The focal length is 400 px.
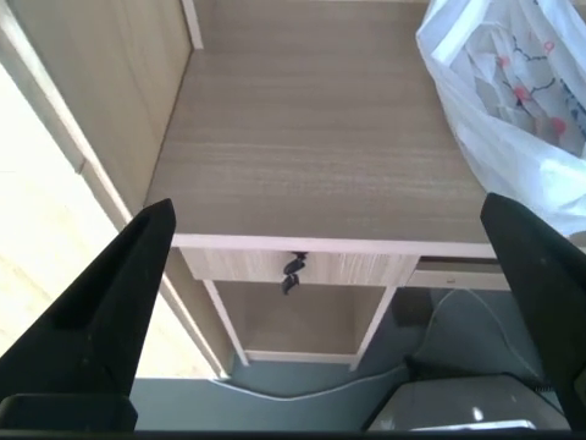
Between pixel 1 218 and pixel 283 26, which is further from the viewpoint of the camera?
pixel 283 26

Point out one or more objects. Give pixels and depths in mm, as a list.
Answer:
- bag (534, 110): 529 mm
- drawer lock (292, 271): 468 mm

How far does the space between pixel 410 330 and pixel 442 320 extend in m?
0.10

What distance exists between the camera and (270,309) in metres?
1.00

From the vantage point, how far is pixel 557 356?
0.09 m

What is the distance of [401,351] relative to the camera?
1.07 metres

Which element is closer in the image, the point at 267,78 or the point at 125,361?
the point at 125,361

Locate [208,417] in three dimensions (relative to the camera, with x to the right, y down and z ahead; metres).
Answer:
(-0.209, 0.490, 0.987)

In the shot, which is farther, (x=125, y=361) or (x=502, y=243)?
(x=502, y=243)

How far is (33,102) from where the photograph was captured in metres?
0.28

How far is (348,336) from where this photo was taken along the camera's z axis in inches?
38.15

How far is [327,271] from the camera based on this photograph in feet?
1.72

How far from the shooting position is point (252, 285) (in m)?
1.02

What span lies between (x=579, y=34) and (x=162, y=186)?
1.679ft

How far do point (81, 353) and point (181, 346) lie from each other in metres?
0.71

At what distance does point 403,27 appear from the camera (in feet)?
2.15

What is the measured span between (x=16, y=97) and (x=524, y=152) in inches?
16.26

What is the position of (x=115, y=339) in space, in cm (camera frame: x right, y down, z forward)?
(-4.0, 2.7, 9.1)
